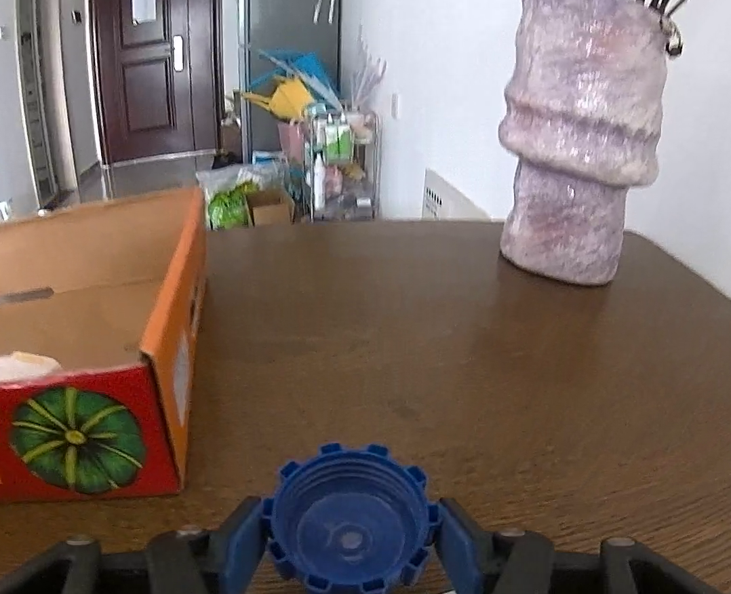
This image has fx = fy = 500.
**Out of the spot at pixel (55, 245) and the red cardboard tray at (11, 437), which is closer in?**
The red cardboard tray at (11, 437).

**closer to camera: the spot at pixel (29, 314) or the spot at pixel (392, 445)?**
The spot at pixel (392, 445).

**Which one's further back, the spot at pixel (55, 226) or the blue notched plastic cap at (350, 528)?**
The spot at pixel (55, 226).

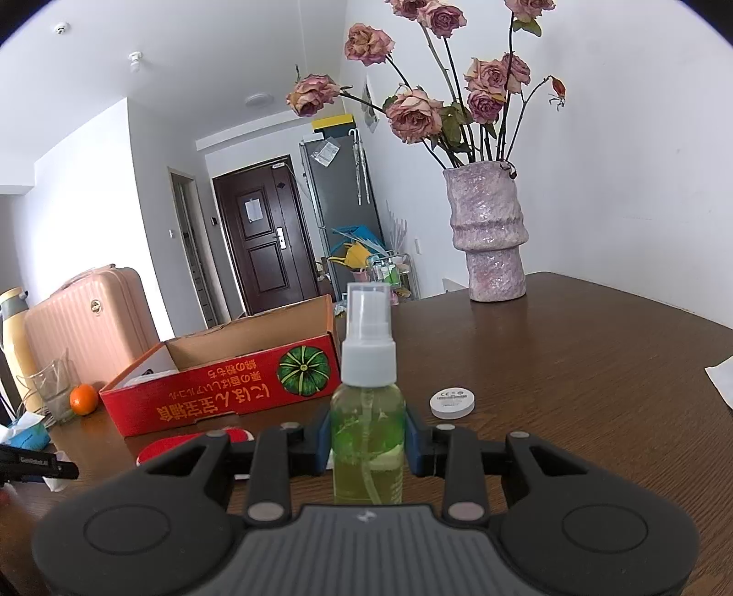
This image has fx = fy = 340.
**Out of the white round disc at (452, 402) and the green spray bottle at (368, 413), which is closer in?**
The green spray bottle.

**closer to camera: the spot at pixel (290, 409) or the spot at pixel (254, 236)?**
The spot at pixel (290, 409).

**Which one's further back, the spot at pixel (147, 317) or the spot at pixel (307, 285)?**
The spot at pixel (307, 285).

